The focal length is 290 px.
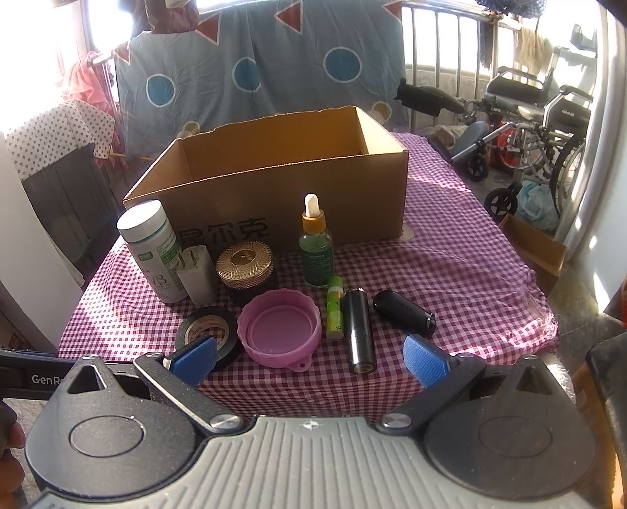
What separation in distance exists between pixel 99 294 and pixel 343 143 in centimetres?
42.5

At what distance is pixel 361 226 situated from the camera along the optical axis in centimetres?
31.1

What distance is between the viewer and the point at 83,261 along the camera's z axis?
38.40 inches

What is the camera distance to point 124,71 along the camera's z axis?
1163 mm

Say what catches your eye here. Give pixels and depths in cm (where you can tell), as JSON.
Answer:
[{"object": "green tube", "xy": [335, 313], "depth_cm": 24.5}, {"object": "tape roll", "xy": [206, 330]}, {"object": "cardboard box", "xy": [282, 188], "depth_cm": 27.0}, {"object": "tall dropper bottle", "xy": [316, 251], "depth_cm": 25.5}]

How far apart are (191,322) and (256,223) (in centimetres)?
11.9

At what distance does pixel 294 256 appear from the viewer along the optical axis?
32.3 cm

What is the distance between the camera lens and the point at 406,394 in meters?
0.216

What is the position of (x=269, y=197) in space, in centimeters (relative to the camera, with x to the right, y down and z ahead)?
(-4.1, -6.7, 27.6)

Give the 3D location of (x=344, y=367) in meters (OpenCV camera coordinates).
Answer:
(0.027, 0.079, 0.222)

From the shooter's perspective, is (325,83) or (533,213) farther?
(325,83)

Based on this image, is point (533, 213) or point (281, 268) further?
point (533, 213)

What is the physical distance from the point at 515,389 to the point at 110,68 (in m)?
2.084

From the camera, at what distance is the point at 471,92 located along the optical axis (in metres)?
1.346

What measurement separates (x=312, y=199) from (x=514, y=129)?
1.054 metres

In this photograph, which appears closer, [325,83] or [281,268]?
[281,268]

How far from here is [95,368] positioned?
0.064 m

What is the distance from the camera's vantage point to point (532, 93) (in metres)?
0.992
